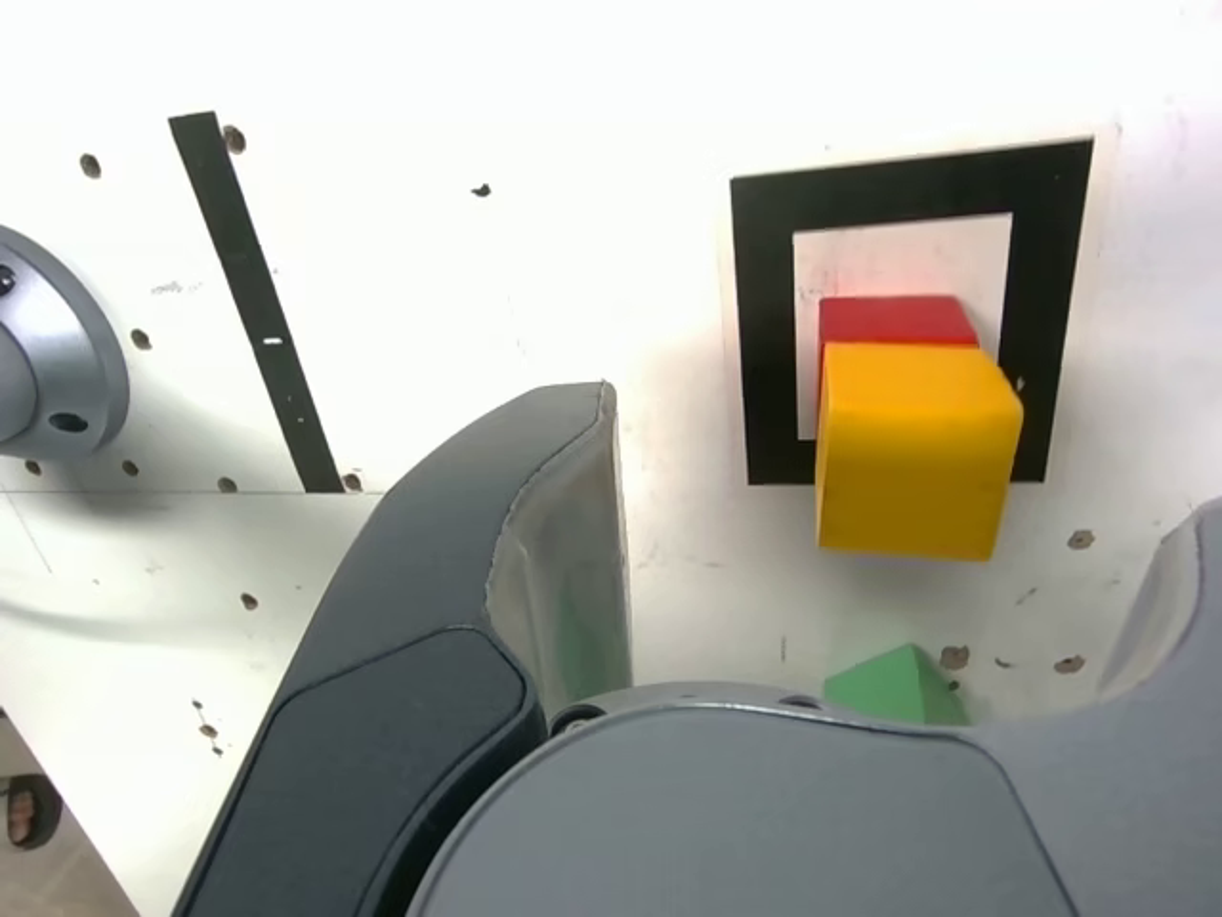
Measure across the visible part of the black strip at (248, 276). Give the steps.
Real size ≈ 14.9 cm
Endpoints: (190, 116), (327, 491)
Size in pixels = √((327 − 190)² + (491 − 116)²) = 399 px
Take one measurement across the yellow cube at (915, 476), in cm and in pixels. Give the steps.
Real size ≈ 5.3 cm
Endpoints: (909, 555), (926, 346)
Size in pixels = √((926 − 909)² + (555 − 346)²) = 210 px
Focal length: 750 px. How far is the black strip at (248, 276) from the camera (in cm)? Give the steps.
Depth = focal length × real size ÷ size in pixels = 750 × 14.9 ÷ 399 = 28.0 cm
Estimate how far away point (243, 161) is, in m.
0.26
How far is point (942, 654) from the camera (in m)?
0.29
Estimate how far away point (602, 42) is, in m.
0.22
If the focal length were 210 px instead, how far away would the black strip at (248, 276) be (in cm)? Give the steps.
Depth = focal length × real size ÷ size in pixels = 210 × 14.9 ÷ 399 = 7.8 cm
